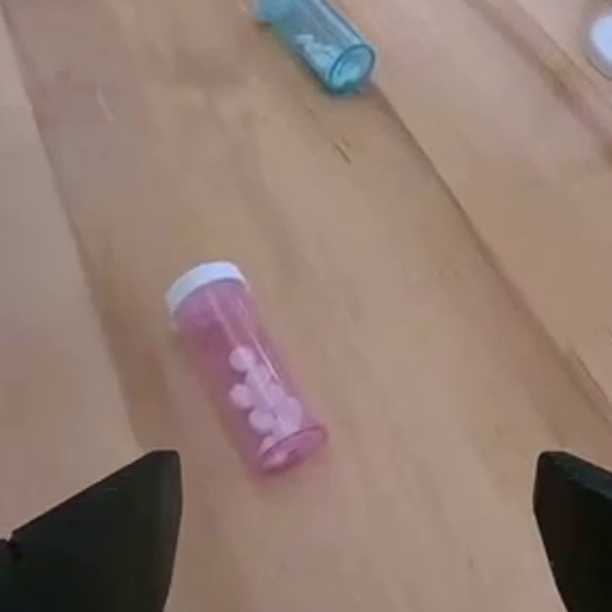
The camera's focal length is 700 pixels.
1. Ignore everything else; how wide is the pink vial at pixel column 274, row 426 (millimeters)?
25 millimeters
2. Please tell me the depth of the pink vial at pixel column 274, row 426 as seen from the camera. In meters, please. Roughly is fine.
0.20 meters
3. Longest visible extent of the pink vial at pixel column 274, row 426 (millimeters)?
64 millimeters
